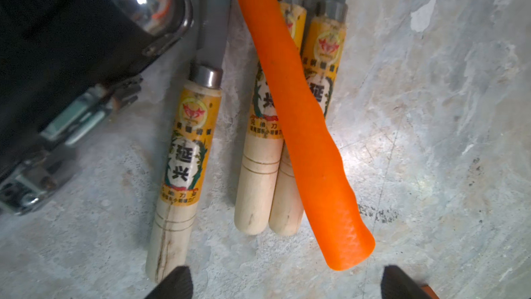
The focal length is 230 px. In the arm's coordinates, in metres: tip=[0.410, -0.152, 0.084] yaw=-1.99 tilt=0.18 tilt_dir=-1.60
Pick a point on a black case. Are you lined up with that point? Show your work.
Black case: pixel (38, 45)
Spot straight below the gripper: (271, 196)
Gap right in the picture: about -0.066 m
Gap up in the picture: about 0.083 m
Picture right, in the arm's axes = (cos(yaw), sin(yaw)) = (cos(-1.99), sin(-1.99)) = (-0.407, -0.913)
Picture up, in the arm's axes = (-sin(yaw), cos(yaw)) = (0.913, -0.407)
Move = gap right * picture right + gap up * picture up = -0.066 * (-0.407, -0.913) + 0.083 * (0.913, -0.407) = (0.103, 0.026) m
Goal = tip + move = (0.410, -0.152) + (0.103, 0.026) = (0.513, -0.126) m
Distance to move = sqrt(0.103^2 + 0.026^2) = 0.106 m
Lined up (within 0.02 m)? 0.106 >= 0.02, so no
